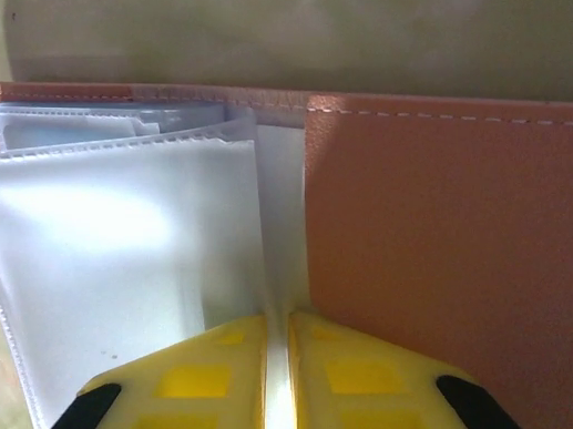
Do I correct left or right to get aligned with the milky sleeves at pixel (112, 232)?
Left.

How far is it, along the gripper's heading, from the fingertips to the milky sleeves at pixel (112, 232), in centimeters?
1.3cm.

